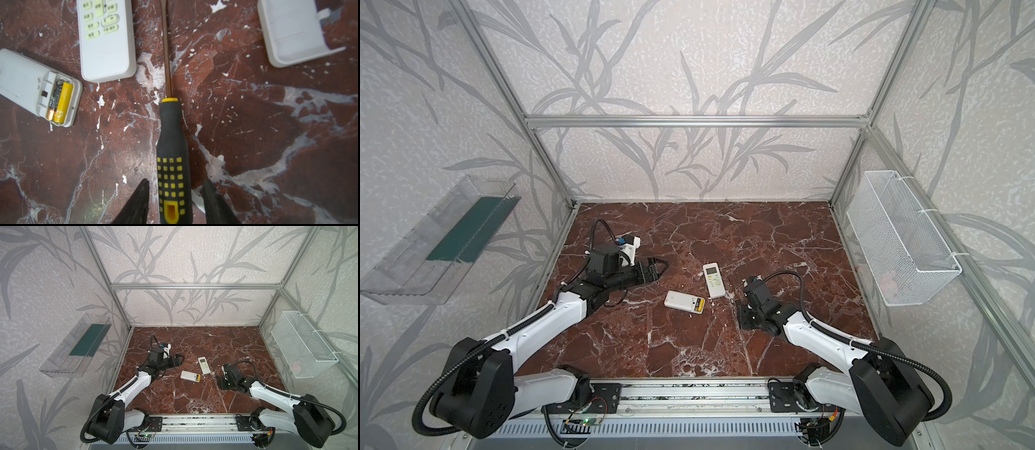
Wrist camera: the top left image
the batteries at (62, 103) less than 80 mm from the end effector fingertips No
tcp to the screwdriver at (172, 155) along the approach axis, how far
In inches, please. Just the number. 0.3
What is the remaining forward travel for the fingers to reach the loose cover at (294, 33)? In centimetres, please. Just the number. 4.0
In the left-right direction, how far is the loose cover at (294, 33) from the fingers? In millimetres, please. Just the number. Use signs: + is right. 86
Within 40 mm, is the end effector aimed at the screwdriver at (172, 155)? Yes
